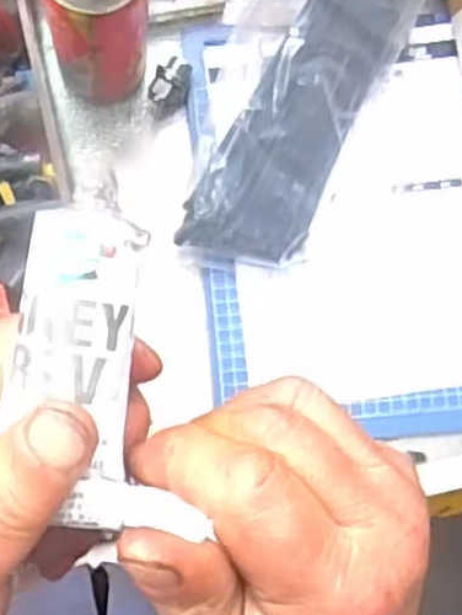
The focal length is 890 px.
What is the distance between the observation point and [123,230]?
0.234m

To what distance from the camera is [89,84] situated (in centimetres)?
59.3

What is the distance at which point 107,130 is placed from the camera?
0.642m

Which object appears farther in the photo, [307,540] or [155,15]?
[155,15]

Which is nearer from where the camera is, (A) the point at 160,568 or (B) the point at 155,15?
(A) the point at 160,568

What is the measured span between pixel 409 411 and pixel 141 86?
30.4 cm

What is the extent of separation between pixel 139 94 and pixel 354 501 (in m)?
0.469

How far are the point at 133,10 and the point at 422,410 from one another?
336 mm

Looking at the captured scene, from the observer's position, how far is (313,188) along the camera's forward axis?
0.630 metres

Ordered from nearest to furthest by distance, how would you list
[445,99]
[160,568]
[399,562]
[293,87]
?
[160,568], [399,562], [293,87], [445,99]

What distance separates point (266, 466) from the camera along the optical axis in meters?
0.227

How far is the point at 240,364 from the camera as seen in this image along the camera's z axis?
623 millimetres

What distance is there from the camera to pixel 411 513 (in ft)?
0.810

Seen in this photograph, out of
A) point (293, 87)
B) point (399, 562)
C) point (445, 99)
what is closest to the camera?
point (399, 562)

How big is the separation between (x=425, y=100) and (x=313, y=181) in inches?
4.57

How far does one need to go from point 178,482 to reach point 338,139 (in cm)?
43.7

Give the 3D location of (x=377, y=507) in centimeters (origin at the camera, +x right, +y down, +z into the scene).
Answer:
(3.9, 5.4, 24.2)

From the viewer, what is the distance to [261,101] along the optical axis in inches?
23.65

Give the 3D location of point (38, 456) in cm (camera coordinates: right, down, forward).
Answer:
(-4.6, 3.6, 21.2)

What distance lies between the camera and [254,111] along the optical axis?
0.600 meters

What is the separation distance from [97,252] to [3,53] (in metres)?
0.442

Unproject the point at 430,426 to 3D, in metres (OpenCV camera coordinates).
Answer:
(0.140, 0.083, 0.635)

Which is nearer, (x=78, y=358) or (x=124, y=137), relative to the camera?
(x=78, y=358)
